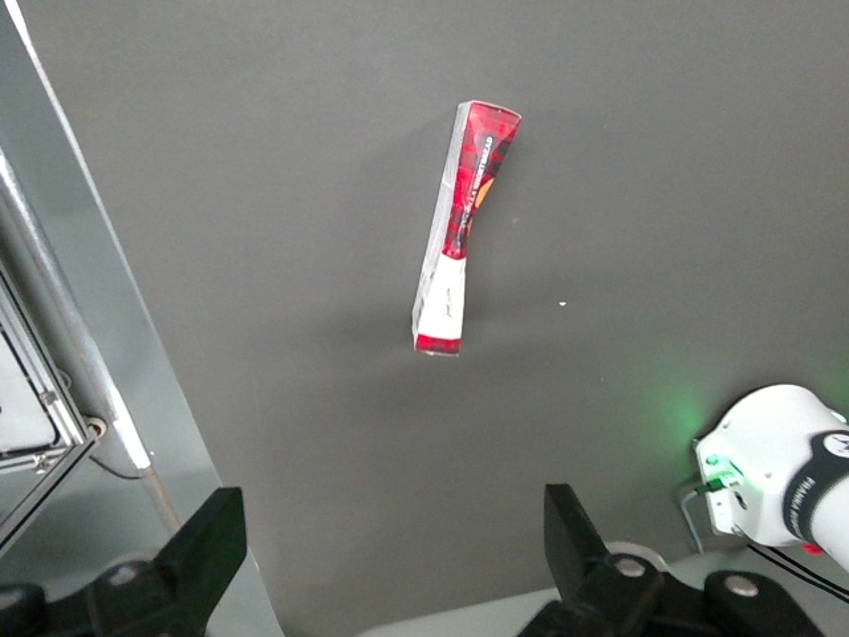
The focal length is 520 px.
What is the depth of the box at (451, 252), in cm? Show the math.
Actual size ≈ 21.1 cm
Edge pixels: (425, 352), (491, 105)
Apparent size = √((491 − 425)² + (352 − 105)²) = 256 px
Distance = focal length × actual size ÷ apparent size = 520 × 21.1 ÷ 256 = 42.9 cm
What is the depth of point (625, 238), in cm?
54.6
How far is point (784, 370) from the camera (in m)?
0.626
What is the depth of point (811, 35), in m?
0.488
